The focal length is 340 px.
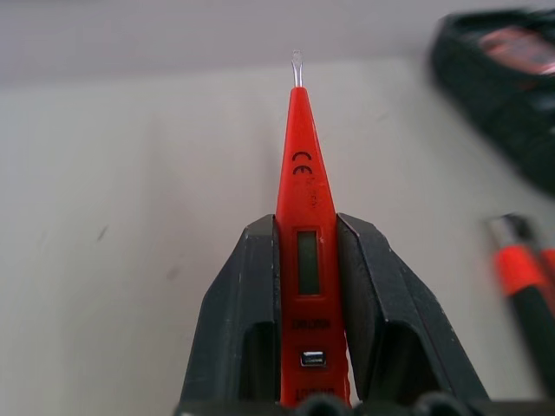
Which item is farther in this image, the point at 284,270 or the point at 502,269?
the point at 502,269

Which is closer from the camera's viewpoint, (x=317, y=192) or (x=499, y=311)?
(x=317, y=192)

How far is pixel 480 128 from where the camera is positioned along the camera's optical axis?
18.3 cm

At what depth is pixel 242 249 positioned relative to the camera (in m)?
0.077

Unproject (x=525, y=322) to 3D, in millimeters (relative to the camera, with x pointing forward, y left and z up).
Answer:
(118, -87, -40)

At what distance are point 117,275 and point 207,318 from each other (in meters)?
0.074

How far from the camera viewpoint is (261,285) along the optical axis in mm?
66

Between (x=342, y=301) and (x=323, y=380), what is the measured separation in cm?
1.8

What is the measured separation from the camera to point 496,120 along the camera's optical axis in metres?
0.175

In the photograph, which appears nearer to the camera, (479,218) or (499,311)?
(499,311)

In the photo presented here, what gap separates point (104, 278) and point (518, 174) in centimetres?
20.3

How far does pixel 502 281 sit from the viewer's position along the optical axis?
0.440 ft

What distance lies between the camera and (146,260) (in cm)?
12.6

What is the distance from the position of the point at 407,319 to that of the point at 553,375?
87 mm

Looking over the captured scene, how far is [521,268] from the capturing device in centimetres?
12.9

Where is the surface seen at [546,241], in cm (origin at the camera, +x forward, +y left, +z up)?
(15.2, -12.2, -1.4)

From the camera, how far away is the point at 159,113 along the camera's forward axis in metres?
0.179

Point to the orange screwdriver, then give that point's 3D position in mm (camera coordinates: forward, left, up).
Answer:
(303,260), at (82, -6, -12)
